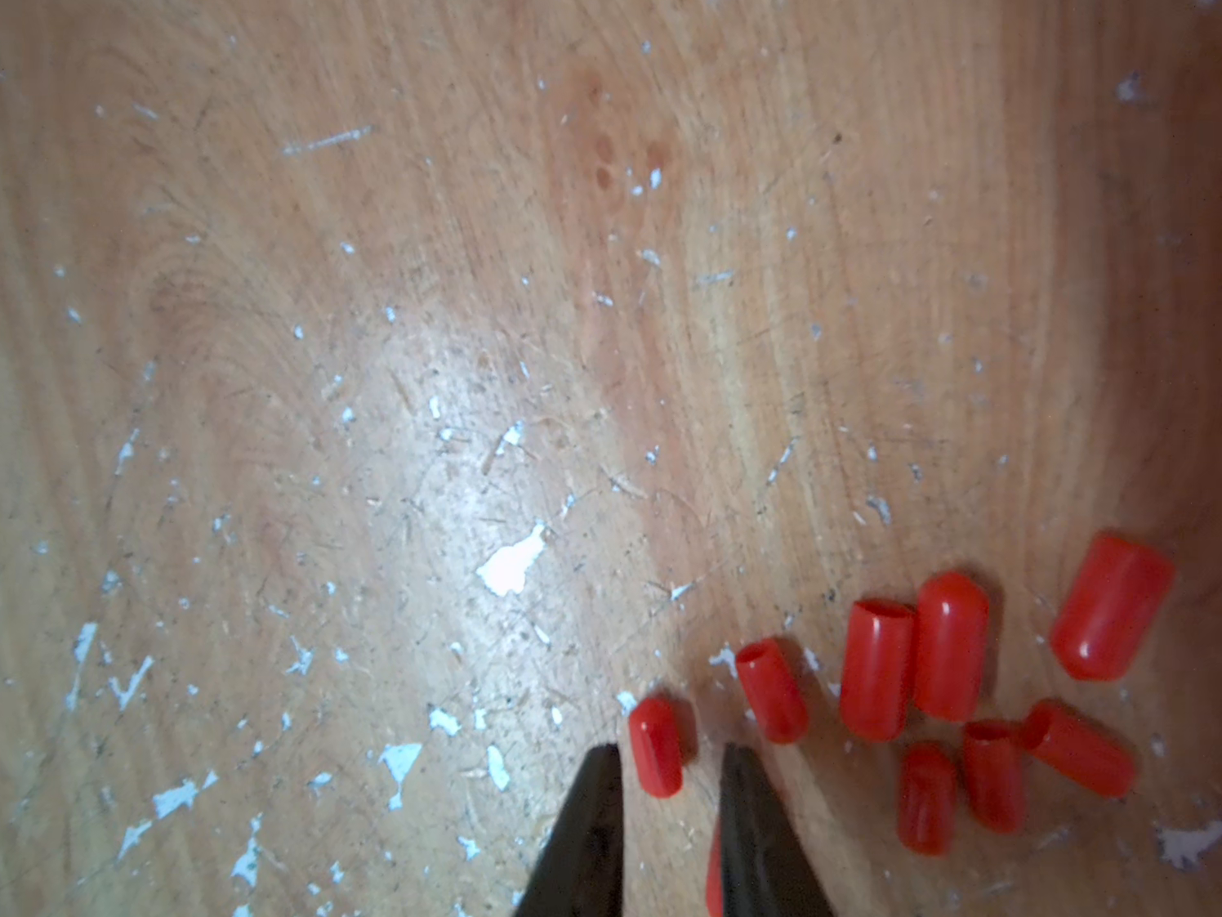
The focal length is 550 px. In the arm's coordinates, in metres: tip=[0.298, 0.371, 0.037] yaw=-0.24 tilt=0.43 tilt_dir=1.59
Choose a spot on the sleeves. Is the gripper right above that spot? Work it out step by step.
Sleeves: at (655, 759)
Where the gripper would land: (703, 726)
Gap right in the picture ≈ -0.008 m
Gap up in the picture ≈ -0.004 m
Picture right, in the arm's axes = (cos(yaw), sin(yaw)) = (cos(-0.24), sin(-0.24)) = (0.971, -0.238)
Picture up, in the arm's axes = (-sin(yaw), cos(yaw)) = (0.238, 0.971)
Move = gap right × picture right + gap up × picture up = -0.008 × (0.971, -0.238) + (-0.004) × (0.238, 0.971) = (-0.009, -0.002) m
Goal = tip + move = (0.298, 0.371) + (-0.009, -0.002) = (0.289, 0.369) m
Length of the move = √((-0.009)² + (-0.002)²) = 0.009 m
Lined up (within 0.02 m)? 0.009 < 0.02, so yes
